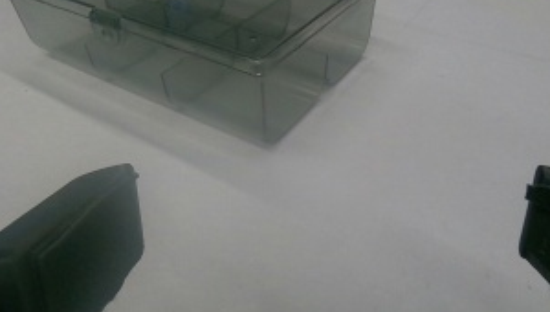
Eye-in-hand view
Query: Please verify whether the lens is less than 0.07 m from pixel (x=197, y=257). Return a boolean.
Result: False
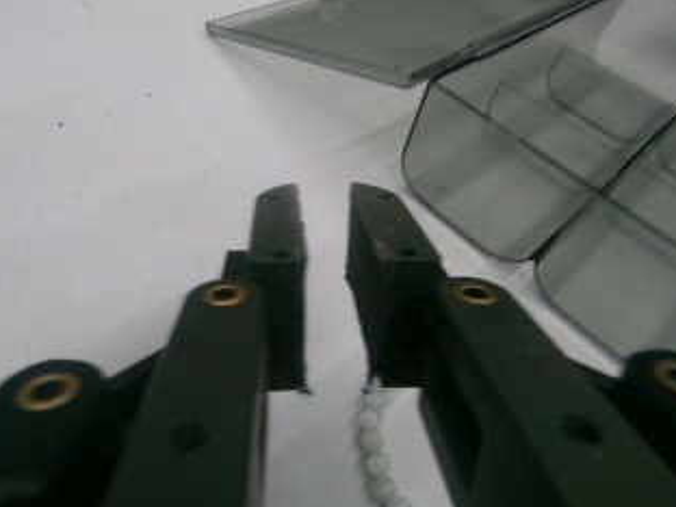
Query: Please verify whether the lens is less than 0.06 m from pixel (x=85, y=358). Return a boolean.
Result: False
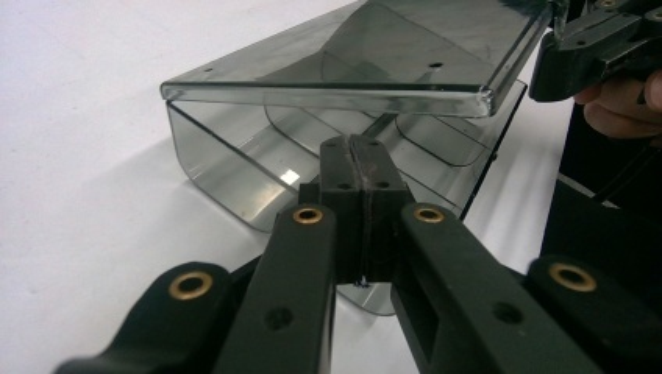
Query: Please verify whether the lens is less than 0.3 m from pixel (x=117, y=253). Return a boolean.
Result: True
